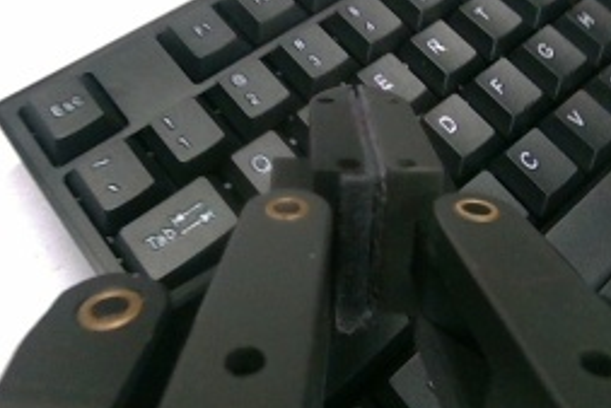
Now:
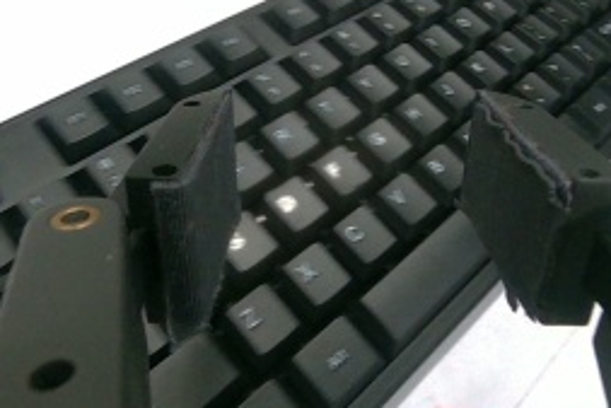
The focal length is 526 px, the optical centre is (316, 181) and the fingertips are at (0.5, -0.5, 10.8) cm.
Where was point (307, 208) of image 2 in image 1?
[472, 130]
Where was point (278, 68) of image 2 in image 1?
out of view
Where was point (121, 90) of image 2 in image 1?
out of view
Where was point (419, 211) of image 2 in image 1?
[601, 135]
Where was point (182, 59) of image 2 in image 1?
out of view
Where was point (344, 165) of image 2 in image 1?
[508, 81]
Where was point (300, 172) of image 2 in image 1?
[458, 90]
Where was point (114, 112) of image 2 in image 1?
[242, 22]
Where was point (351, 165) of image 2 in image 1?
[516, 81]
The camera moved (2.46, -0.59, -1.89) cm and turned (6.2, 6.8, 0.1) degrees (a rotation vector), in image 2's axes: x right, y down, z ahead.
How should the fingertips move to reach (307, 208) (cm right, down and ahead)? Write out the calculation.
Match in image 1: (472, 130)
Lens distortion: small
With the camera's turn undone = (472, 130) rotated by (-6.2, -6.8, -0.1) degrees = (405, 188)
Parallax in x = 405 - 307 = 98 px
Pixels from centre = 405 - 316 = 89 px
Depth = (focal length × move right - pixels from centre × move ahead) / parallax = (526 × 2.46 - 89 × (-1.89)) / 98 = (1293.96 - (-168.21)) / 98 = 1462.17 / 98 = 14.9 cm
Right of the camera = (x - centre x) × depth / focal length = (307 - 316) × 14.9 / 526 = -0.3 cm
Down from the camera = (y - centre y) × depth / focal length = (208 - 181) × 14.9 / 526 = 0.8 cm
From the fingertips = (right, down, depth) - fingertips = (-0.3, 0.8, 14.9) - (0.5, -0.5, 10.8) = (-0.8, 1.3, 4.1) cm
Between the fingers? no
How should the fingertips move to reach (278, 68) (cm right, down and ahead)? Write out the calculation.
Match in image 1: out of view, so can't triangulate
Depth ≈ 17.4 cm
Right of the camera = (x - centre x) × depth / focal length = (278 - 316) × 17.4 / 526 = -1.3 cm
Down from the camera = (y - centre y) × depth / focal length = (68 - 181) × 17.4 / 526 = -3.7 cm
From the fingertips = (right, down, depth) - fingertips = (-1.3, -3.7, 17.4) - (0.5, -0.5, 10.8) = (-1.8, -3.2, 6.6) cm
Between the fingers? no
